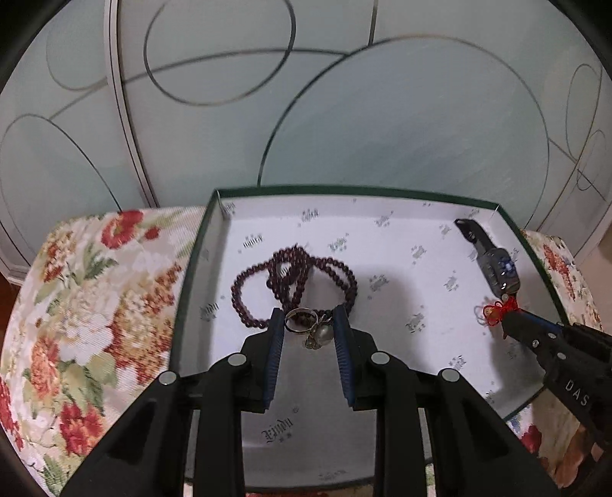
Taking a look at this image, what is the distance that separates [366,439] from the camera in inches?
4.01

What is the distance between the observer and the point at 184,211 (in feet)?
0.711

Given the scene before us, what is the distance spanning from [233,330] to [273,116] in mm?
192

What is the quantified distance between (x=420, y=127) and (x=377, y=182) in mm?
84

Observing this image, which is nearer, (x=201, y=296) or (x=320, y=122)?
(x=201, y=296)

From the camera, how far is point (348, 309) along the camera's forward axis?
157mm

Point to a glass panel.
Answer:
(382, 115)

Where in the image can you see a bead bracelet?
(294, 283)

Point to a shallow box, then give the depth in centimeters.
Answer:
(199, 245), 14.8 centimeters

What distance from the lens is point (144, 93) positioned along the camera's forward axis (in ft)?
0.492

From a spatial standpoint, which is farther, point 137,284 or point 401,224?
point 401,224

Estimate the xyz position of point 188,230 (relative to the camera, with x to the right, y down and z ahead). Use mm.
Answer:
(-113, -25, 200)

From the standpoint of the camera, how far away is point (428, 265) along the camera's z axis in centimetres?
18.9

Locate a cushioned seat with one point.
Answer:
(95, 306)

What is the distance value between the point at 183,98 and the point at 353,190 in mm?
192

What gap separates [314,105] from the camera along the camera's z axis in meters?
0.189

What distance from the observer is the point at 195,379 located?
64 millimetres

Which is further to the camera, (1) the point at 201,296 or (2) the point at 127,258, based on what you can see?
(2) the point at 127,258

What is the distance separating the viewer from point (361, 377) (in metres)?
0.070

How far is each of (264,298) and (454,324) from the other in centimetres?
14.7

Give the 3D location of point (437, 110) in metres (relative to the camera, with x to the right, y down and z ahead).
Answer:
(0.136, -0.154, 0.183)
